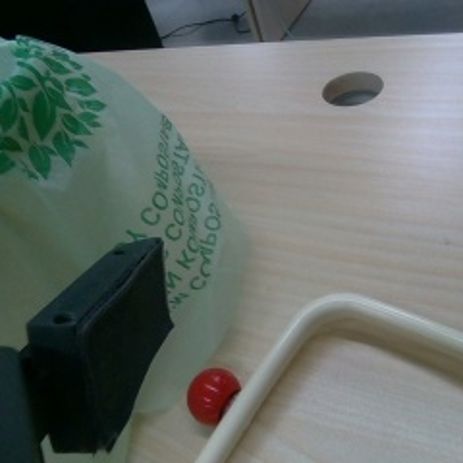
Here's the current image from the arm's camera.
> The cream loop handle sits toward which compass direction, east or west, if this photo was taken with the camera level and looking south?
west
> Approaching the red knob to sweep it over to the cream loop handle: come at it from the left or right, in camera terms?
left
